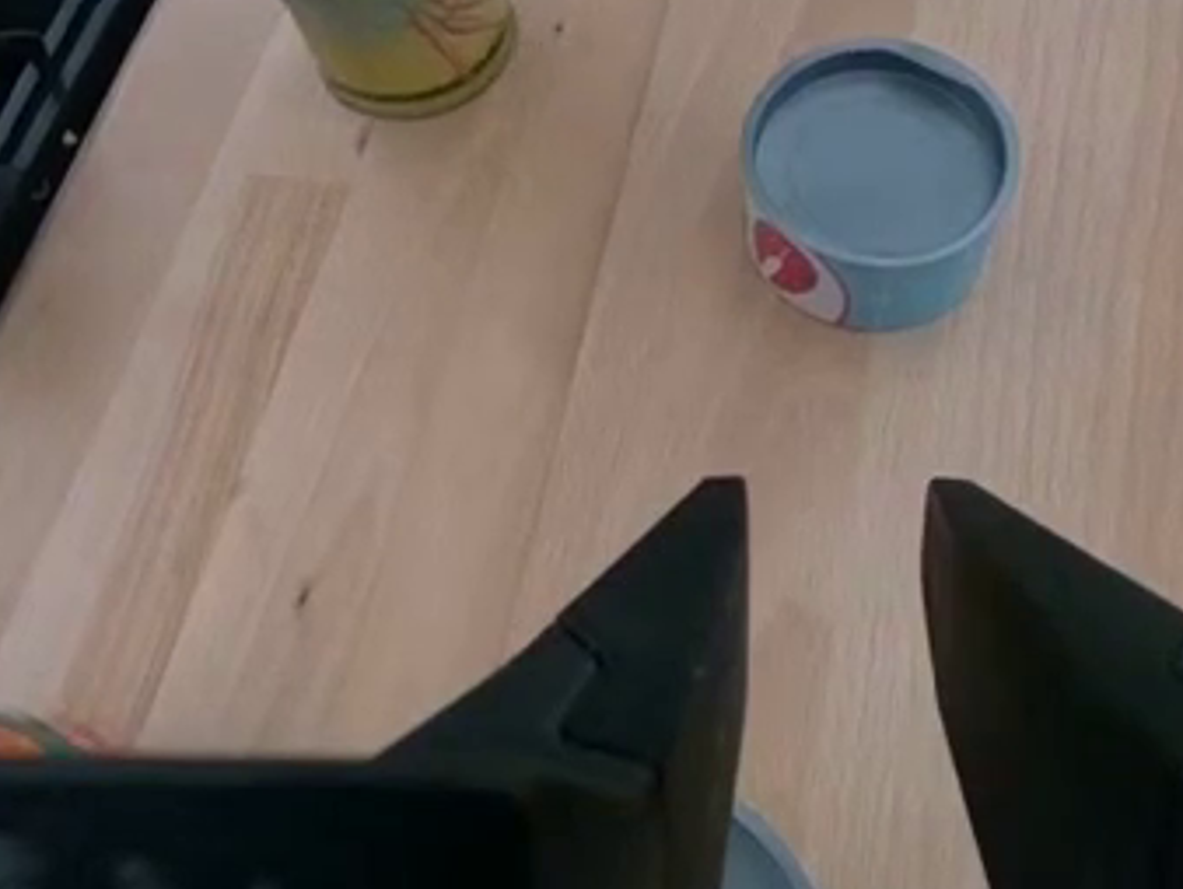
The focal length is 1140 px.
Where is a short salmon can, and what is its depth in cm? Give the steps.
Pixel: (883, 138)
Endpoints: (880, 40), (880, 330)
Span in the image = 330 - 40 = 290 px
Actual span ~ 7.2 cm
Depth = focal length * actual span / span in the image = 1140 * 7.2 / 290 = 28.3 cm
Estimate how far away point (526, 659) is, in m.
0.070
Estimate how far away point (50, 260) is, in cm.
35.1
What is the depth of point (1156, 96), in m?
0.312
